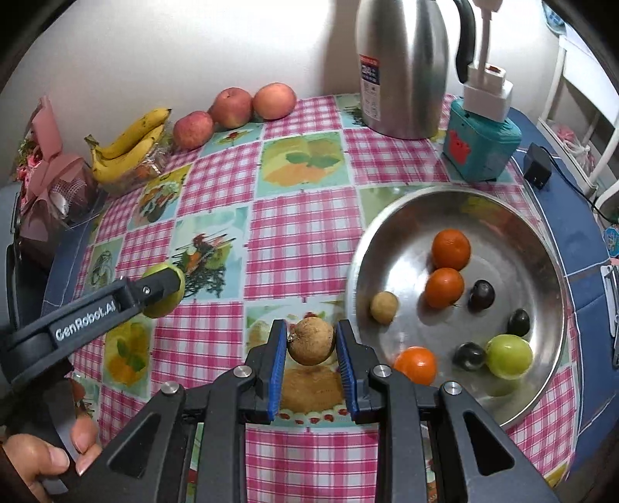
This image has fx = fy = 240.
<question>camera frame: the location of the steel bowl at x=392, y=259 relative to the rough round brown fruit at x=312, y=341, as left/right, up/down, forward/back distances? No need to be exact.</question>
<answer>Right 76 mm, then up 41 mm, then forward 106 mm.</answer>
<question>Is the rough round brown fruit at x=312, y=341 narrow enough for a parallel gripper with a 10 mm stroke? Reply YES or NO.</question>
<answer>NO.</answer>
